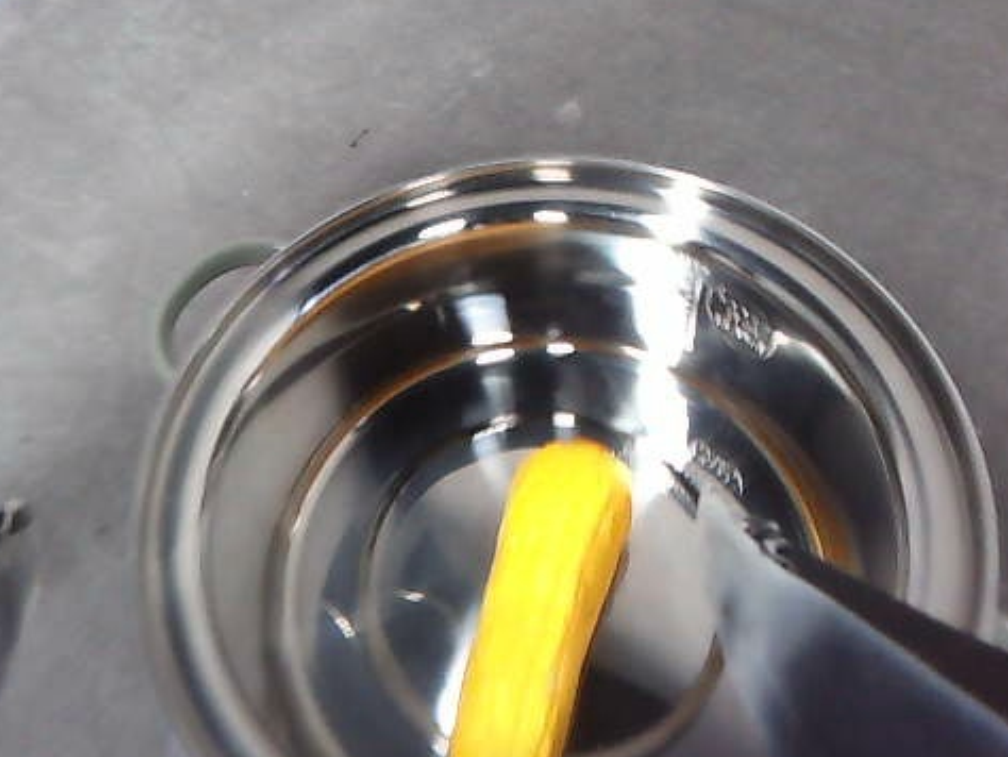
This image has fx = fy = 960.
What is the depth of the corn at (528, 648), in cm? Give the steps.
Actual size: about 3.4 cm
Edges: (477, 635), (584, 662)
Size in the image = sqrt((584 - 477)^2 + (662 - 635)^2) = 110 px
Distance = focal length * actual size / size in the image = 960 * 3.4 / 110 = 29.7 cm
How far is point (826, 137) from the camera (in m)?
0.482
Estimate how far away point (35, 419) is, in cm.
48.8
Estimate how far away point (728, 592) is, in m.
0.124
